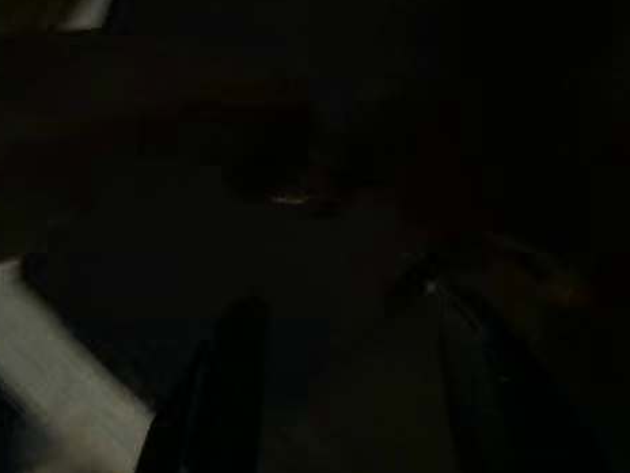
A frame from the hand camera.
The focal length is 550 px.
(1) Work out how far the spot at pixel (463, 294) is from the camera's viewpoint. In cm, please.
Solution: Approx. 10.4 cm
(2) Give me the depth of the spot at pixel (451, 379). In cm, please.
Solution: Approx. 9.7 cm
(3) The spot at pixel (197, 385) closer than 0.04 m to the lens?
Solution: No
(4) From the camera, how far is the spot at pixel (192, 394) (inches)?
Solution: Approx. 3.0 in
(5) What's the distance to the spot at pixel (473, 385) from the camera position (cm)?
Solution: Approx. 8.8 cm
